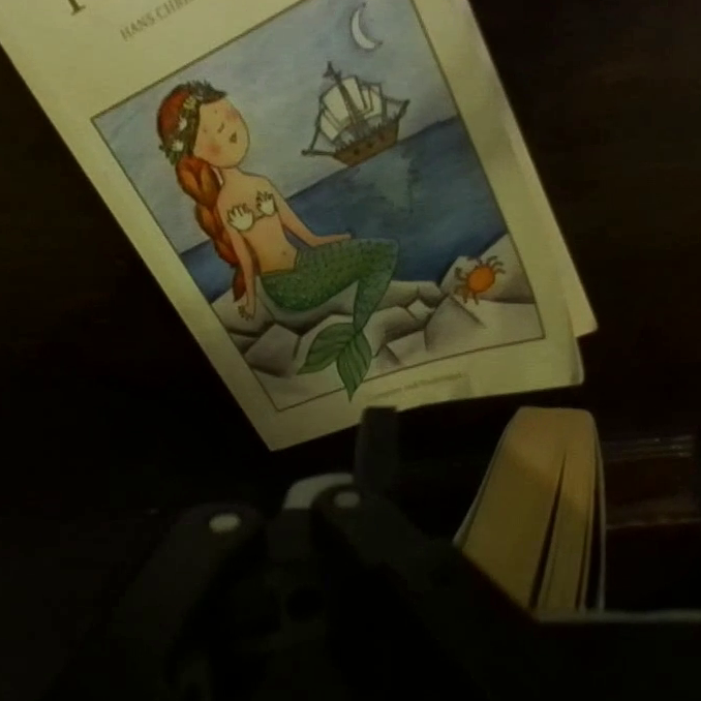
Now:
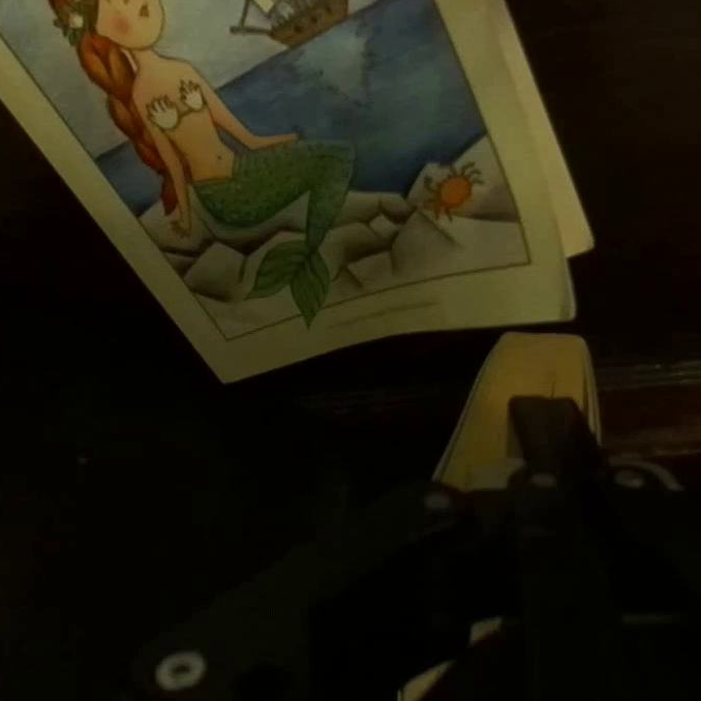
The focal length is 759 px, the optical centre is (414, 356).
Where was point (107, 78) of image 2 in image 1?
[197, 189]
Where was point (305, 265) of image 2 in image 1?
[350, 343]
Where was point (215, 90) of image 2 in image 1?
[285, 199]
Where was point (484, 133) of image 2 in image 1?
[505, 232]
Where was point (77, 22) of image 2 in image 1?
[178, 146]
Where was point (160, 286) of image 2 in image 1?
[224, 363]
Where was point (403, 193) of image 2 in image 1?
[437, 282]
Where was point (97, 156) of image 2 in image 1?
[182, 252]
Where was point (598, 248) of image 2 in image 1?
[601, 331]
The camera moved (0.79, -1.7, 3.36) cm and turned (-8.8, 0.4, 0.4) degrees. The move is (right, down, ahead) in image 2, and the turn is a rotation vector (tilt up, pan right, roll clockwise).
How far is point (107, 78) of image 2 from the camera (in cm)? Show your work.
Same point in image 1: (197, 189)
Lens distortion: small
Without the rotation = (197, 189) rotated by (8.8, -0.4, -0.4) degrees = (179, 63)
Disparity in x = 179 - 107 = 72 px
Pixels from centre = 179 - 414 = -235 px
Depth = (focal length · move right - pixels from centre · move ahead) / disparity = (759 · 0.79 - (-235) · 3.36) / 72 = (599.61 - (-789.6)) / 72 = 1389.21 / 72 = 19.3 cm
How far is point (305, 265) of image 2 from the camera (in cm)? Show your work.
Same point in image 1: (350, 343)
Lens distortion: small
Without the rotation = (350, 343) rotated by (8.8, -0.4, -0.4) degrees = (343, 226)
Disparity in y = 226 - 265 = -39 px
Pixels from centre = 226 - 356 = -130 px
Depth = (focal length · move down - pixels from centre · move ahead) / disparity = (759 · (-1.7) - (-130) · 3.36) / (-39) = (-1290.3 - (-436.8)) / (-39) = -853.5 / (-39) = 21.9 cm
